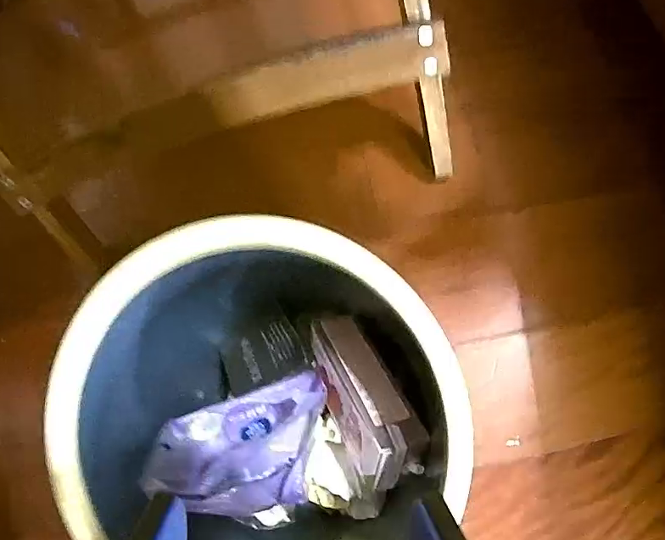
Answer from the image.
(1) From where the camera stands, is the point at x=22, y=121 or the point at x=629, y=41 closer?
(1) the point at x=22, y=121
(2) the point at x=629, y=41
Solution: 2
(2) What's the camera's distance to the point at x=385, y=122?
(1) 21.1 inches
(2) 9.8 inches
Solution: 1
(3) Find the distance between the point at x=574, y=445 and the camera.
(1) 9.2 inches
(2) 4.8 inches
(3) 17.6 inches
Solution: 3
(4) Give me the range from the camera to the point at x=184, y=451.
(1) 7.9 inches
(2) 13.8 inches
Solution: 2
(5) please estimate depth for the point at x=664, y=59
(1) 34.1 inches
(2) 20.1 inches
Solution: 2
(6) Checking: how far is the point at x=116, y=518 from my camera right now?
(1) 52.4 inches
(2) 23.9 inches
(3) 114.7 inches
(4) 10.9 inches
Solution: 4
